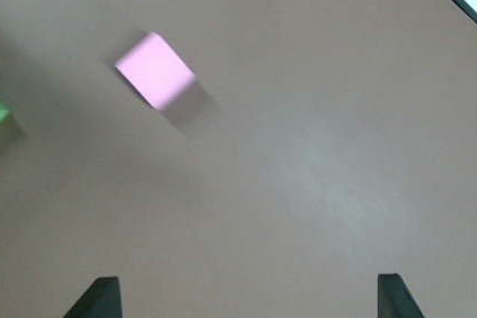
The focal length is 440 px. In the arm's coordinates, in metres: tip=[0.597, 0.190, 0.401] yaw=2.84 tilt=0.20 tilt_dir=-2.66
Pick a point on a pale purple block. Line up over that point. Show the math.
Pale purple block: at (159, 74)
Where the gripper would land: (222, 177)
Gap right in the picture ≈ -0.071 m
Gap up in the picture ≈ 0.124 m
Picture right, in the arm's axes = (cos(yaw), sin(yaw)) = (cos(2.84), sin(2.84)) = (-0.955, 0.297)
Picture up, in the arm's axes = (-sin(yaw), cos(yaw)) = (-0.297, -0.955)
Move = gap right × picture right + gap up × picture up = -0.071 × (-0.955, 0.297) + 0.124 × (-0.297, -0.955) = (0.031, -0.140) m
New position = tip + move = (0.597, 0.190) + (0.031, -0.140) = (0.628, 0.050) m
Distance to move = √(0.031² + (-0.140)²) = 0.143 m
Already lined up (within 0.02 m)? 0.143 ≥ 0.02, so no
